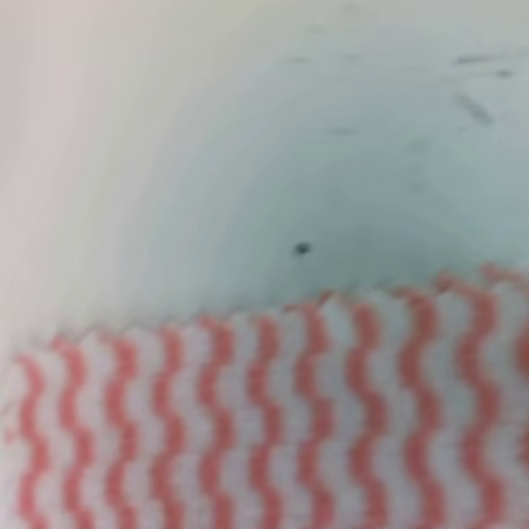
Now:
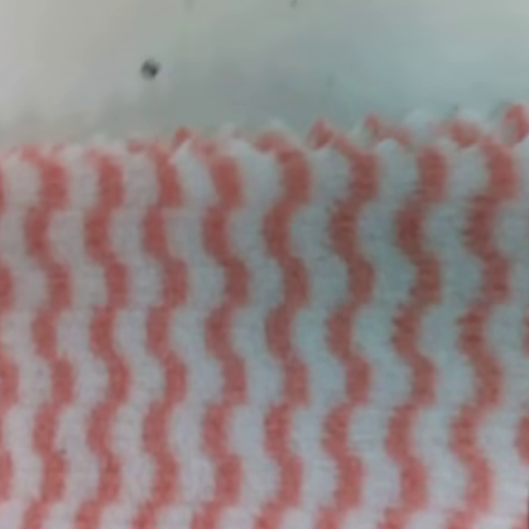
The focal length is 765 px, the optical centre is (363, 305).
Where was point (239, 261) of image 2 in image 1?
[377, 395]
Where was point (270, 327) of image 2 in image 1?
[407, 452]
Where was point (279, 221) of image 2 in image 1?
[411, 356]
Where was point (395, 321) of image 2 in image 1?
[523, 437]
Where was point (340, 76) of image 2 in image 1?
[457, 235]
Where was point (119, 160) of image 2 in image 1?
[276, 320]
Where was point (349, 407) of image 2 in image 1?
[486, 524]
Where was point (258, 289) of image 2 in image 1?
[394, 418]
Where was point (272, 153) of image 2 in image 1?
[404, 300]
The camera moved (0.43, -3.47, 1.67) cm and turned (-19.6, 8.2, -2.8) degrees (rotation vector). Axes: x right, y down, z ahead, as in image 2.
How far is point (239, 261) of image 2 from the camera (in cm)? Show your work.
In image 1: (377, 395)
Lens distortion: small
Without the rotation = (377, 395) rotated by (19.6, -8.2, 2.8) degrees = (267, 127)
Shift in y = 127 - 261 = -134 px
Pixels from centre = 127 - 305 = -178 px
Depth = (focal length * move down - pixels from centre * move ahead) / shift = (765 * (-3.47) - (-178) * 1.67) / (-134) = (-2654.55 - (-297.26)) / (-134) = -2357.29 / (-134) = 17.6 cm
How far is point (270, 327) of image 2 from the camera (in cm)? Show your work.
In image 1: (407, 452)
Lens distortion: small
Without the rotation = (407, 452) rotated by (19.6, -8.2, 2.8) degrees = (296, 187)
Shift in y = 187 - 327 = -140 px
Pixels from centre = 187 - 305 = -118 px
Depth = (focal length * move down - pixels from centre * move ahead) / shift = (765 * (-3.47) - (-118) * 1.67) / (-140) = (-2654.55 - (-197.06)) / (-140) = -2457.49 / (-140) = 17.6 cm
